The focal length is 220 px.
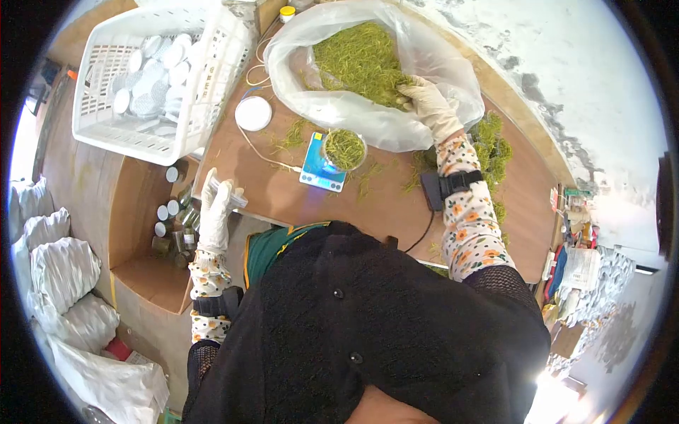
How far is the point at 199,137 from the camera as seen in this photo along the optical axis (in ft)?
1.348

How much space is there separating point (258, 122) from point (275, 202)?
0.200 m

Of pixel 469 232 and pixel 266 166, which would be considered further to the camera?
pixel 266 166

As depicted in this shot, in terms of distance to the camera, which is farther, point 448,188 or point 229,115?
point 229,115

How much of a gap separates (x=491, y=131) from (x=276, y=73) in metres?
0.615

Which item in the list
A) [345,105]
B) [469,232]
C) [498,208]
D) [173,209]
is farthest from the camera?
[173,209]

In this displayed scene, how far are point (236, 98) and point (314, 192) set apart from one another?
32.2 centimetres

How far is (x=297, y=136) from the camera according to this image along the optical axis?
0.502 m

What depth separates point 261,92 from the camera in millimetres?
465

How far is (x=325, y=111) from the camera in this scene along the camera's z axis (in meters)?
0.458

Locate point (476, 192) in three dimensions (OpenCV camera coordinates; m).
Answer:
(0.221, -0.024, 0.308)

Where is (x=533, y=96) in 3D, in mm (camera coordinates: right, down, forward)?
(804, -468, 550)

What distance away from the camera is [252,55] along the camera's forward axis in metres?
0.461

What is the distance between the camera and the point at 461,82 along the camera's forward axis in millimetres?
503

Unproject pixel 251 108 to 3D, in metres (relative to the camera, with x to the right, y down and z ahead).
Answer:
(-0.212, -0.234, 0.444)

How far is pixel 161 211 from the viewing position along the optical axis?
0.929 meters

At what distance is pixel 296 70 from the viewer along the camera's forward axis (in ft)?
1.559

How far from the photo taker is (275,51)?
1.303 feet

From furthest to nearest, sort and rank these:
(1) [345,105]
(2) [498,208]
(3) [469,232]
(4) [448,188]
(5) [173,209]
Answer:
(5) [173,209], (2) [498,208], (1) [345,105], (4) [448,188], (3) [469,232]

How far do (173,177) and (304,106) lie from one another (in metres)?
1.000

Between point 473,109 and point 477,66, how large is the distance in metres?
0.314

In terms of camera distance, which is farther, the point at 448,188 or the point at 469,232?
the point at 448,188

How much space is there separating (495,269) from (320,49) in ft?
2.069
